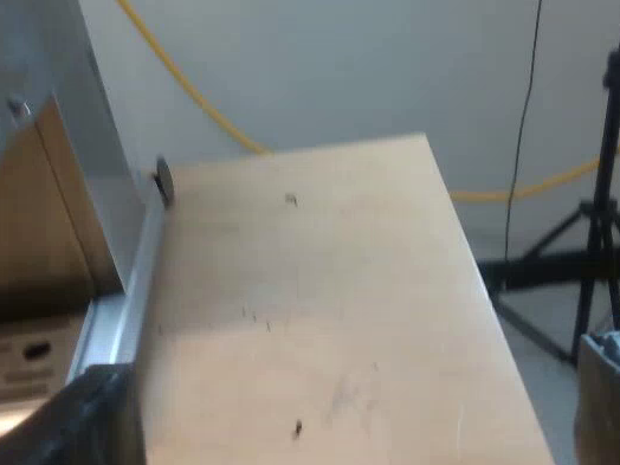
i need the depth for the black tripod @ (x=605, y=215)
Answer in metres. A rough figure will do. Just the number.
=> 1.21
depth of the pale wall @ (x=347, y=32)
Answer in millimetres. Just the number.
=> 1218
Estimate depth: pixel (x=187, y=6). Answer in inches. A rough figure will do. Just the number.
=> 46
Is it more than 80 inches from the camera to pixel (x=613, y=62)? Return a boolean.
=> False
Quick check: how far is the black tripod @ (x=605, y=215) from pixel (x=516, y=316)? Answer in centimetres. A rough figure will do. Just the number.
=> 38
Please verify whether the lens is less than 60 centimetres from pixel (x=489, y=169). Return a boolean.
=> False
